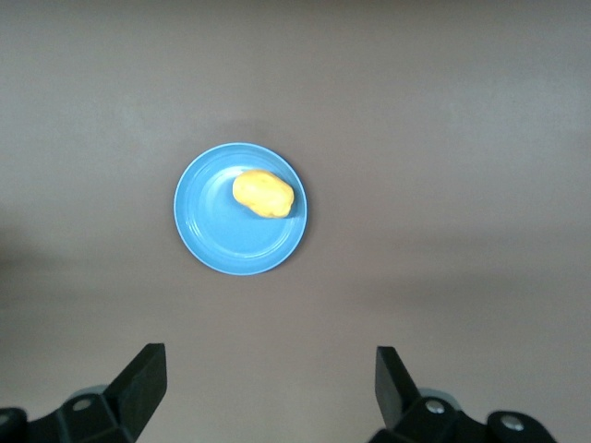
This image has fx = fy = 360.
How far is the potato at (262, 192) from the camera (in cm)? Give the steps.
Actual size ≈ 9.0 cm
Endpoints: (237, 176), (290, 210)
Size in pixels = √((290 − 237)² + (210 − 176)²) = 63 px
Depth = focal length × actual size ÷ size in pixels = 360 × 9.0 ÷ 63 = 51.4 cm
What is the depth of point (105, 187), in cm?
56.1
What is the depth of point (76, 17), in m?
0.53
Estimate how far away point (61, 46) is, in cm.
53.4
